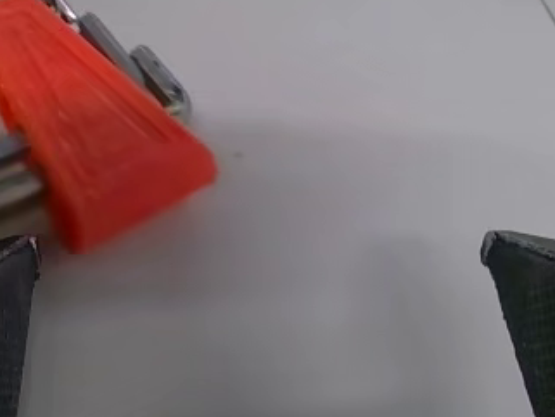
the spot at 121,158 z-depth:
11 centimeters
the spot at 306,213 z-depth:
13 centimeters
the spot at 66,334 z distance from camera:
10 centimeters
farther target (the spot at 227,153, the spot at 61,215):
The spot at 227,153
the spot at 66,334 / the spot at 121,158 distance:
3 centimeters
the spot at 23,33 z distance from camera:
12 centimeters
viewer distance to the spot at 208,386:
11 centimeters
